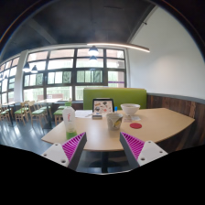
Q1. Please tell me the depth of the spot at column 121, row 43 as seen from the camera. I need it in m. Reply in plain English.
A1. The z-distance from the camera to the spot at column 121, row 43 is 1.146 m.

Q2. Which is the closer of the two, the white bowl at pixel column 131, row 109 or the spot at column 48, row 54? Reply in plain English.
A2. Measured from the camera, the closer of the white bowl at pixel column 131, row 109 and the spot at column 48, row 54 is the white bowl at pixel column 131, row 109.

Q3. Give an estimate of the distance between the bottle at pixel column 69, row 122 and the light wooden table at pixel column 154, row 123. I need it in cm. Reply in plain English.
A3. The segment joining the bottle at pixel column 69, row 122 and the light wooden table at pixel column 154, row 123 has a length of 56.7 cm.

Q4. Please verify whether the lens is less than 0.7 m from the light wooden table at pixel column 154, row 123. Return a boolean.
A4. True

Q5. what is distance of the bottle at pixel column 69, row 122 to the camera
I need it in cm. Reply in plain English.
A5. From the lens, the bottle at pixel column 69, row 122 is about 33.1 cm away.

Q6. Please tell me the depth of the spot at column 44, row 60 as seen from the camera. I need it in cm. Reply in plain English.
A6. The spot at column 44, row 60 sits 264.4 cm from the camera.

